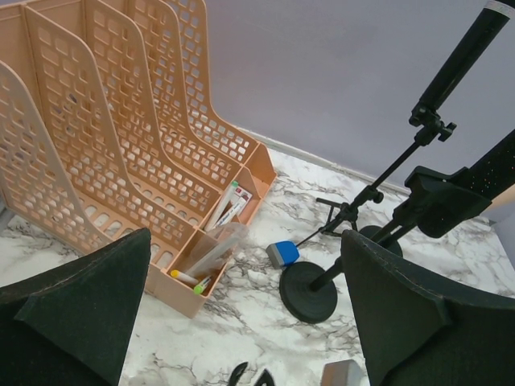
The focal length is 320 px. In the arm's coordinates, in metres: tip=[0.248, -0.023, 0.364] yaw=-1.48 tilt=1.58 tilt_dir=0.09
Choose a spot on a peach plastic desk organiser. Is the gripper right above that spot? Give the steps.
Peach plastic desk organiser: pixel (113, 149)
Spot straight below the gripper: (152, 377)
Gap right in the image ~ -0.116 m
Gap up in the image ~ 0.225 m
Image right, in the arm's axes = (cos(yaw), sin(yaw)) = (cos(-1.48), sin(-1.48)) = (0.091, -0.996)
Image up, in the arm's axes = (-sin(yaw), cos(yaw)) = (0.996, 0.091)
Move = gap right * image right + gap up * image up = -0.116 * (0.091, -0.996) + 0.225 * (0.996, 0.091) = (0.214, 0.136) m
Target = tip + move = (0.248, -0.023) + (0.214, 0.136) = (0.462, 0.113) m
Distance to move = sqrt(0.214**2 + 0.136**2) = 0.254 m
Lined up (within 0.02 m)? 0.254 >= 0.02, so no
